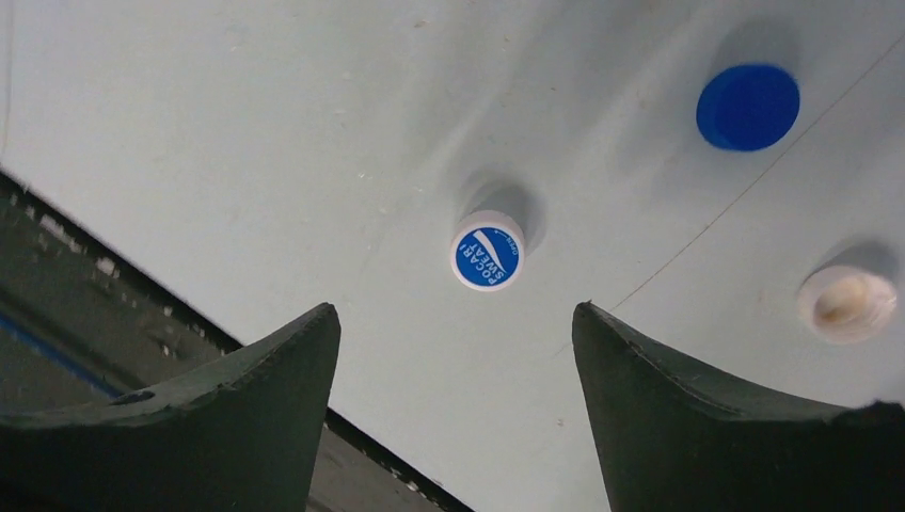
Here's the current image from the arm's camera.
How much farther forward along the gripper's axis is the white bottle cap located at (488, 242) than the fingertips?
3.4 centimeters forward.
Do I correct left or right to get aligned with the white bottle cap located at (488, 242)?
I'm going with right.
